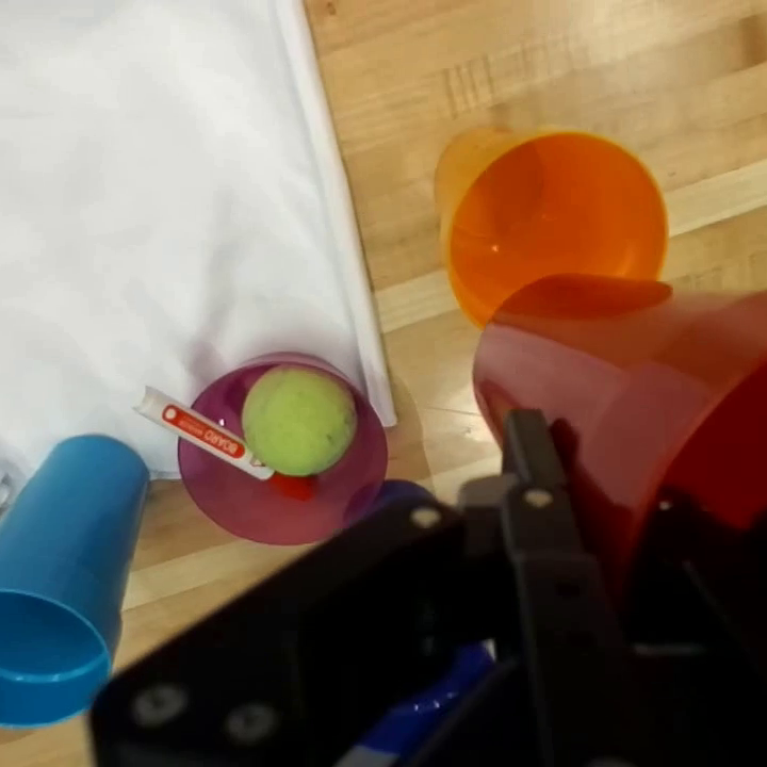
Input: Horizontally in the photo, is the path from the round translucent purple bowl located at (268, 518) to the white cloth located at (41, 179) to the right or to the left?
(A) right
(B) left
Output: B
Input: To get to the white cloth located at (41, 179), must the pale green ball move right or left in the picture?
(A) right
(B) left
Output: B
Input: Is the pale green ball too wide to fit between gripper fingers opened all the way to 20 cm?
(A) No
(B) Yes
Output: A
Input: In the wrist camera image, which vertical direction is the round translucent purple bowl located at (268, 518) from the white cloth located at (41, 179)? Pick down or up.
(A) up
(B) down
Output: B
Input: To be placed on the pale green ball, does the white cloth located at (41, 179) have to go down or up in the frame?
(A) up
(B) down
Output: B
